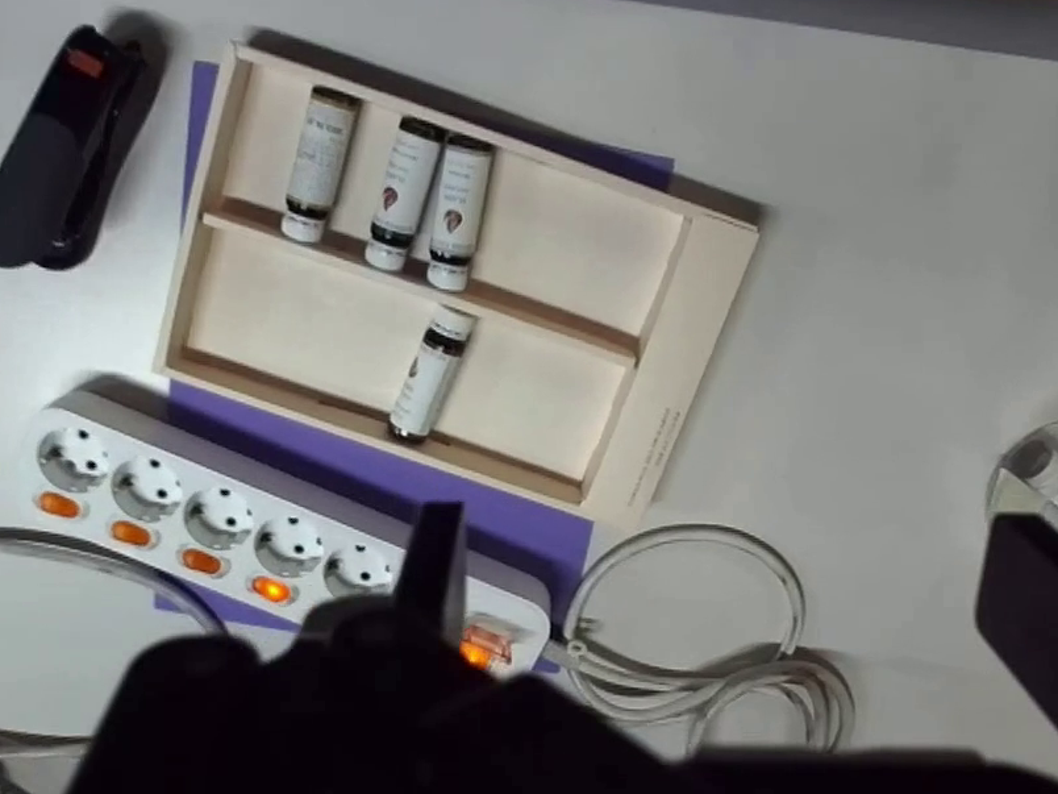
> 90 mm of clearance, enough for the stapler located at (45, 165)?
Yes.
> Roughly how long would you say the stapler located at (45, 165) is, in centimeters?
12.7 cm.
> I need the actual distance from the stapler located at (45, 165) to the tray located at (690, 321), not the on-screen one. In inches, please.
13.4 in.
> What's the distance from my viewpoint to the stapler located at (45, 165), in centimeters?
48.8 cm.
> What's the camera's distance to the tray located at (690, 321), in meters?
0.520 m.
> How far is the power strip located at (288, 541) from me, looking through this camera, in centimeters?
58.4 cm.
